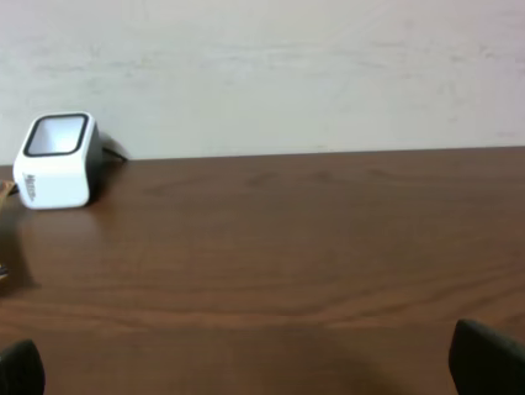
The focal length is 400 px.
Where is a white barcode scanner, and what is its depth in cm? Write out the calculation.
Pixel: (57, 168)
Edges: (15, 161), (101, 161)
Size in the image = 101 - 15 = 86 px
Real size ~ 10.3 cm
Depth = focal length * real size / size in the image = 400 * 10.3 / 86 = 47.9 cm
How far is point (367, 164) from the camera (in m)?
0.559
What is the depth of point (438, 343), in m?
0.292
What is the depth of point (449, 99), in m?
0.557
